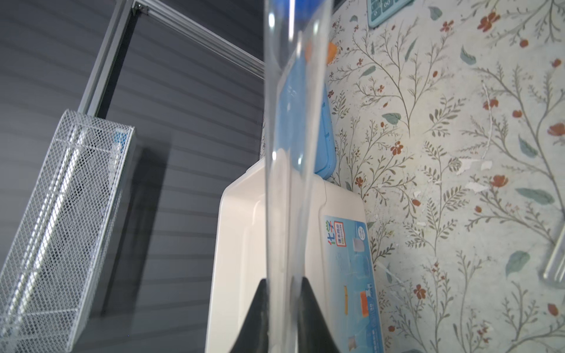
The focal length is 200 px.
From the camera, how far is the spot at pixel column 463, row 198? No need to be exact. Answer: 0.22 m
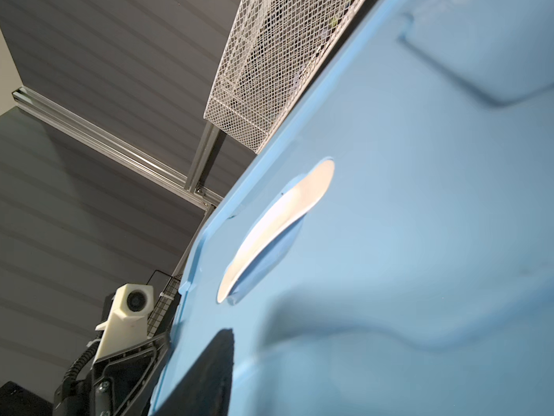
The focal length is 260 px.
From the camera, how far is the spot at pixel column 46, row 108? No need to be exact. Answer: 0.74 m
